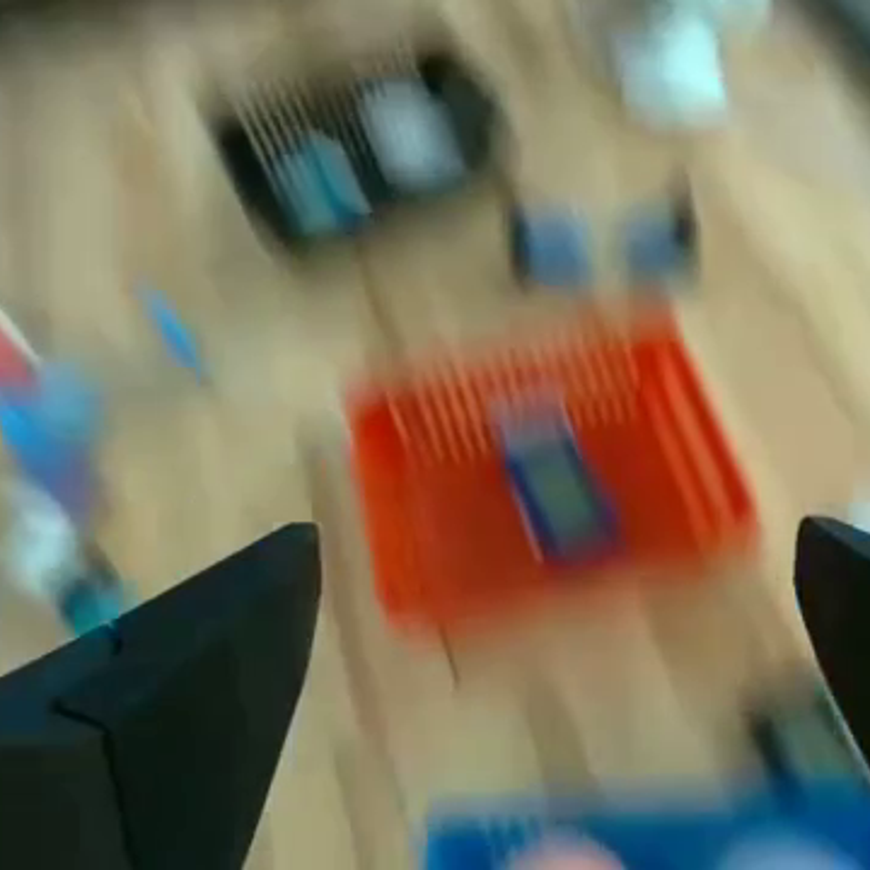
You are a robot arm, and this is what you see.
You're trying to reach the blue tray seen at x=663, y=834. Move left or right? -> right
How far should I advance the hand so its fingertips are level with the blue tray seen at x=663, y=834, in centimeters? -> approx. 13 cm
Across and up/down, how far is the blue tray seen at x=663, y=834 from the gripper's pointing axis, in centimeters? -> right: 5 cm, down: 19 cm
